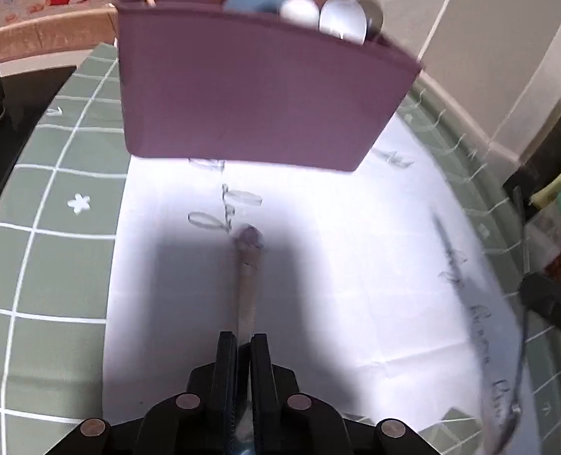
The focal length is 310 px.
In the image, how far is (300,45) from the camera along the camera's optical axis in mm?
143

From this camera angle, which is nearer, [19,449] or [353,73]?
[19,449]

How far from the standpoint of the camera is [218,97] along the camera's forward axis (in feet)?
0.532

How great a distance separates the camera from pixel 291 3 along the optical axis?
13.0 cm

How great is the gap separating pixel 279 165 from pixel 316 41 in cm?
9.8

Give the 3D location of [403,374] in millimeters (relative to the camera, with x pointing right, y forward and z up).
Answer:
(70, 144, -77)

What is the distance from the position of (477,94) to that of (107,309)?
17.54 inches

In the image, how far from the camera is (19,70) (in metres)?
0.230

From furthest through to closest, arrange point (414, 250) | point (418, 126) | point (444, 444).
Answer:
point (418, 126)
point (414, 250)
point (444, 444)

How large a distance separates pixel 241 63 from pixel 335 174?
0.116 m

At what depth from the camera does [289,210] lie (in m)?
0.194

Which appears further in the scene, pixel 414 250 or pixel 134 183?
pixel 414 250

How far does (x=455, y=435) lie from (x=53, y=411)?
20.8cm

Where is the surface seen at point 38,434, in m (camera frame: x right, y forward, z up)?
(-0.096, 0.072, -0.082)

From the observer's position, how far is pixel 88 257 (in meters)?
0.131

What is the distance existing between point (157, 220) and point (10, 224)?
88 millimetres

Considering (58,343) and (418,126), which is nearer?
(58,343)

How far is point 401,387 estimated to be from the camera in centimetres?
13.9

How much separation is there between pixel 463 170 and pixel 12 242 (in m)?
0.426

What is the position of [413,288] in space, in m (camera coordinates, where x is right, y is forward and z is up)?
(0.088, 0.185, -0.037)

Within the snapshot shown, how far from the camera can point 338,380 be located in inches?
5.19

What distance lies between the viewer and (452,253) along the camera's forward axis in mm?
224

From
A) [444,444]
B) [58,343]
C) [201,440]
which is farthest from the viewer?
[444,444]
